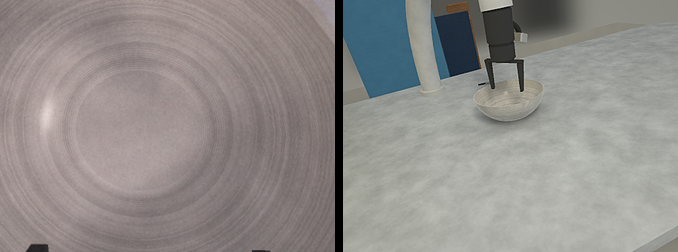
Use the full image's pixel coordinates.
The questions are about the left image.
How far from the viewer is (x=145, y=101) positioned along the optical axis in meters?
0.18

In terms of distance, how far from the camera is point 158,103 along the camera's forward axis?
0.584 feet

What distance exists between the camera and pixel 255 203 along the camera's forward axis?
0.575 feet

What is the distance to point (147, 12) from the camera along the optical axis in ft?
0.47

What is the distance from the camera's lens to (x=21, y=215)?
0.17 meters

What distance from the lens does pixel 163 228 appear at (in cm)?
19.5

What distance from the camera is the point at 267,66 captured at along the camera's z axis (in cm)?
14.4

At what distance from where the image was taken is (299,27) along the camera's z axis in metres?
0.11

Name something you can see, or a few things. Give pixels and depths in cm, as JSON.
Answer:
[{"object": "bowl", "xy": [138, 133], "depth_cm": 18.4}]
